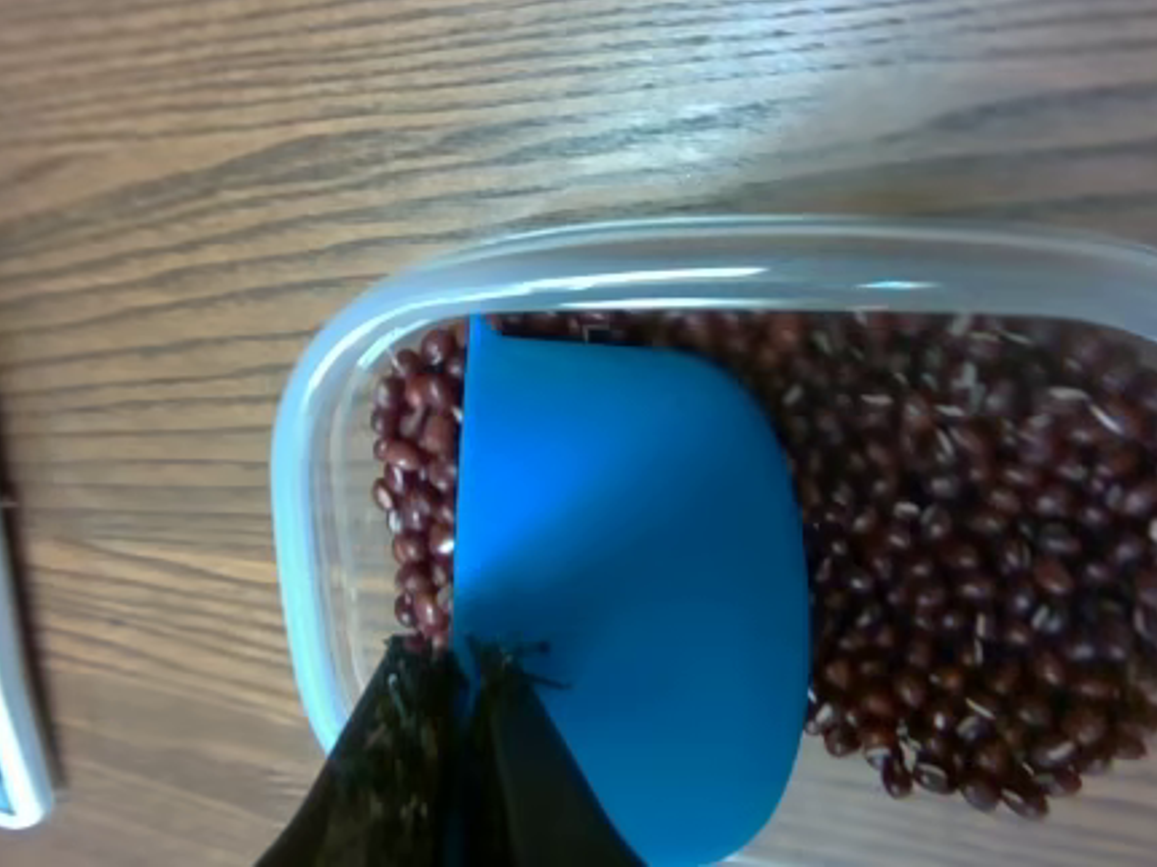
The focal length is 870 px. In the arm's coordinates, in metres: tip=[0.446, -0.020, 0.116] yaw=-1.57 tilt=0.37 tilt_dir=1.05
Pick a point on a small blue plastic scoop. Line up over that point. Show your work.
Small blue plastic scoop: pixel (626, 505)
Spot straight below the gripper: (501, 648)
Gap right in the picture ≈ 0.012 m
Gap up in the picture ≈ 0.014 m
Picture right, in the arm's axes = (cos(yaw), sin(yaw)) = (cos(-1.57), sin(-1.57)) = (0.001, -1.000)
Picture up, in the arm's axes = (-sin(yaw), cos(yaw)) = (1.000, 0.001)
Move = gap right × picture right + gap up × picture up = 0.012 × (0.001, -1.000) + 0.014 × (1.000, 0.001) = (0.014, -0.012) m
Target = tip + move = (0.446, -0.020) + (0.014, -0.012) = (0.460, -0.032) m
Length of the move = √(0.014² + (-0.012)²) = 0.018 m
Lined up before moving (within 0.02 m)? 0.018 < 0.02, so yes
